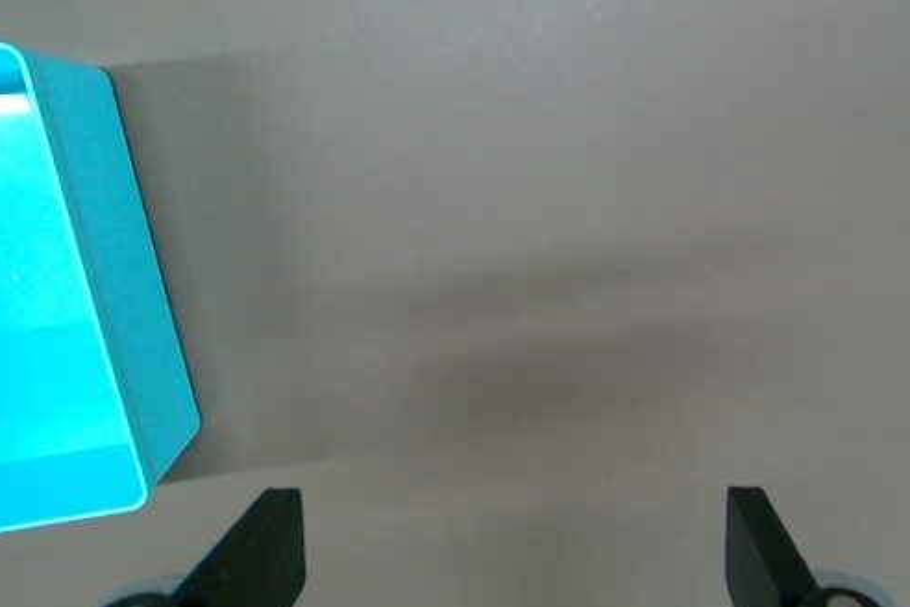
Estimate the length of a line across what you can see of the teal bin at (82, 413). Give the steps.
Actual size ≈ 31.7 cm
Edge pixels: (82, 65), (82, 517)
Apparent size = 517 - 65 = 452 px
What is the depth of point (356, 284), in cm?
57.3
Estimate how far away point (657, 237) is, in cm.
57.1
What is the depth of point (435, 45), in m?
0.539
